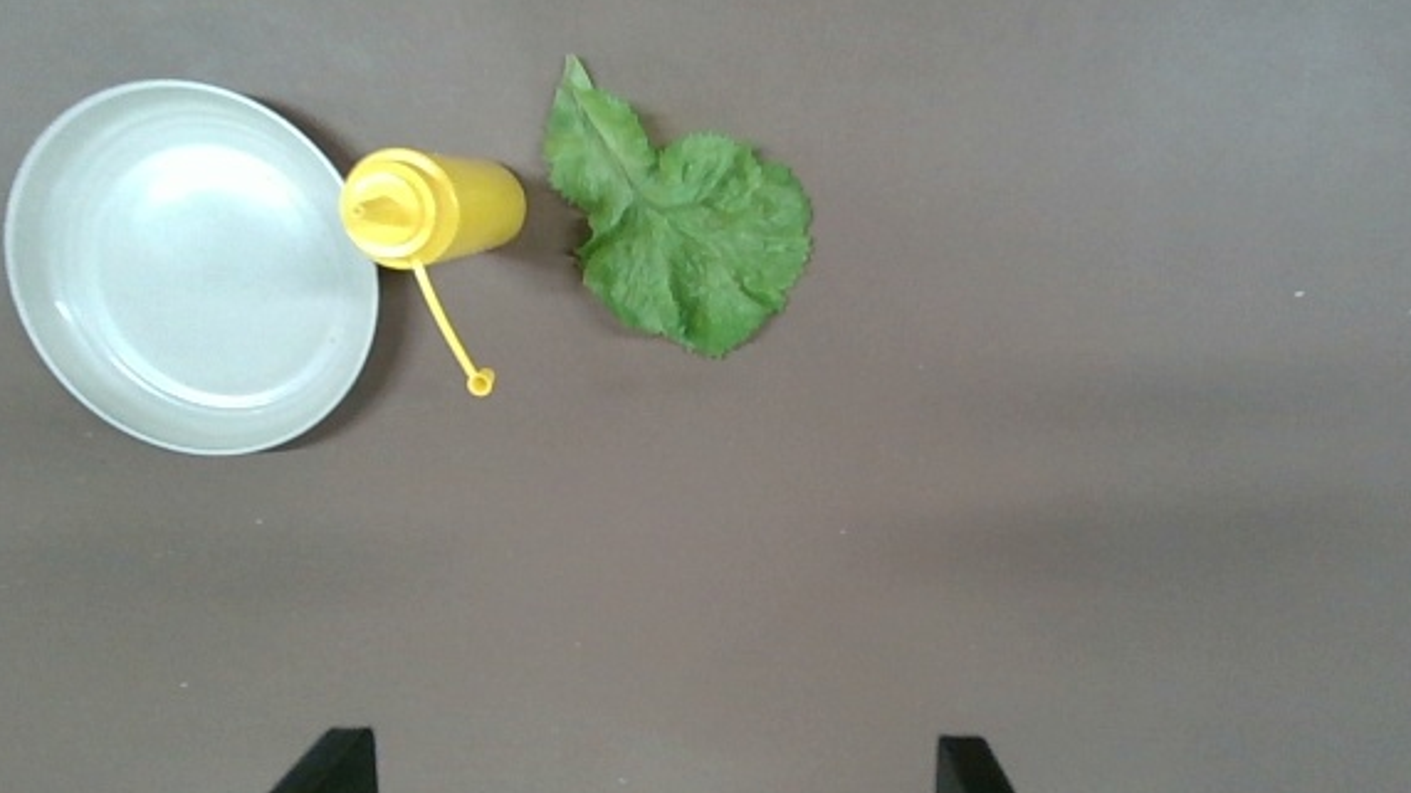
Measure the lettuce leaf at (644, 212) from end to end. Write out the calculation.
Real size ~ 14.7 cm
Endpoints: (543, 162), (791, 286)
Size in pixels = sqrt((791 - 543)**2 + (286 - 162)**2) = 277 px
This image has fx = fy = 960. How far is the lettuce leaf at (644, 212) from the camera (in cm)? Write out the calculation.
Distance from the camera = focal length * real size / size in pixels = 960 * 14.7 / 277 = 50.9 cm
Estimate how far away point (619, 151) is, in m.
0.496
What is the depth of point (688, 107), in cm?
50.6
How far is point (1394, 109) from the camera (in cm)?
49.8
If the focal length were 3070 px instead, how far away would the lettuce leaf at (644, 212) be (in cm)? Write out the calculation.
Distance from the camera = focal length * real size / size in pixels = 3070 * 14.7 / 277 = 162.9 cm
